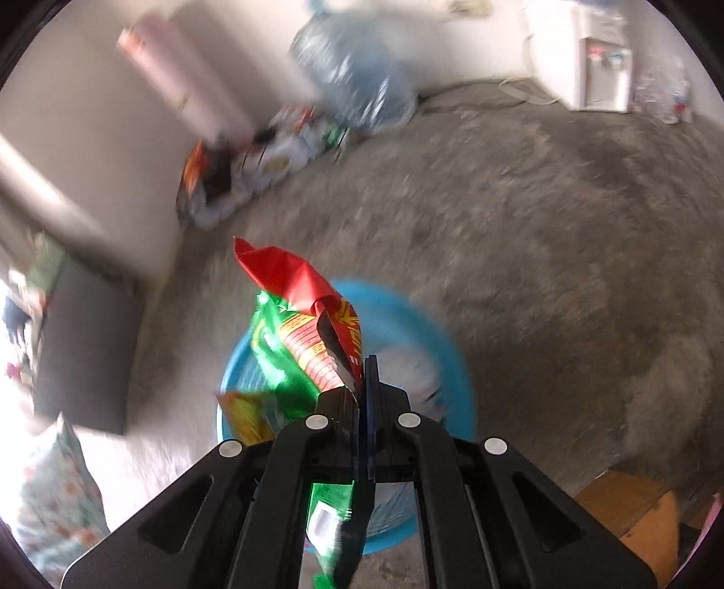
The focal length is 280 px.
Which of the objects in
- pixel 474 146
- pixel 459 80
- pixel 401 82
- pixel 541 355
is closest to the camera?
pixel 541 355

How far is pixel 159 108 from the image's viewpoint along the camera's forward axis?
0.753m

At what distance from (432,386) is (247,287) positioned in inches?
22.41

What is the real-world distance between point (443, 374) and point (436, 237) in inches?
14.08

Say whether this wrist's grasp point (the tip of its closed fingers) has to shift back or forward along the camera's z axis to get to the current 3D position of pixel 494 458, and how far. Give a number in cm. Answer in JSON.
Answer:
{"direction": "back", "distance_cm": 7.0}

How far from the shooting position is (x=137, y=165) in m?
0.724

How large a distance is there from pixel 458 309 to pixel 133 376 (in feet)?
3.576

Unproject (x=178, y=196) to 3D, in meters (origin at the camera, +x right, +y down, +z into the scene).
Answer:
(-0.601, -0.339, 0.739)

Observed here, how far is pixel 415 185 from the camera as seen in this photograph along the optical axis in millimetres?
579

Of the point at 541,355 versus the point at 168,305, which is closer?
the point at 541,355

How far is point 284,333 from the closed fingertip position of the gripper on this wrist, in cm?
4.3

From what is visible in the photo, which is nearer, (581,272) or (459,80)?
(581,272)

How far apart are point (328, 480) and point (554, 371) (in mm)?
401

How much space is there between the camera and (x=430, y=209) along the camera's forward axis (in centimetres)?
53.6

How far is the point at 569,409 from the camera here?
294 mm

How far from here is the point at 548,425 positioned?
30.1 cm

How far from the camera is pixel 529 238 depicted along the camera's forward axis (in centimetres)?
42.6

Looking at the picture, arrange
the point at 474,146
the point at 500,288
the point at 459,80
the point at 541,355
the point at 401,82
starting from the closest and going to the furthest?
the point at 541,355
the point at 500,288
the point at 474,146
the point at 401,82
the point at 459,80

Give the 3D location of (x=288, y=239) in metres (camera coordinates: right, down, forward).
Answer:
(-0.176, -0.148, 0.666)

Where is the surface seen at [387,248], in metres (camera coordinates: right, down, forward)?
(0.055, -0.097, 0.535)

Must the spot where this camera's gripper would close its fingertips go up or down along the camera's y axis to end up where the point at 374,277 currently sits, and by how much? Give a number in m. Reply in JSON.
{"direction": "up", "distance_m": 0.077}

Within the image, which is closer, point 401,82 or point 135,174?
point 401,82

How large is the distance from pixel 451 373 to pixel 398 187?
19.85 inches

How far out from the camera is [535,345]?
0.356m

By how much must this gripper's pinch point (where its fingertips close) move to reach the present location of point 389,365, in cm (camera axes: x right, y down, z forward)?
(2.3, 1.7, 8.8)

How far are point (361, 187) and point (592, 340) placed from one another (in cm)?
58.7

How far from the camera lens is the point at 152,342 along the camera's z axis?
0.767 metres
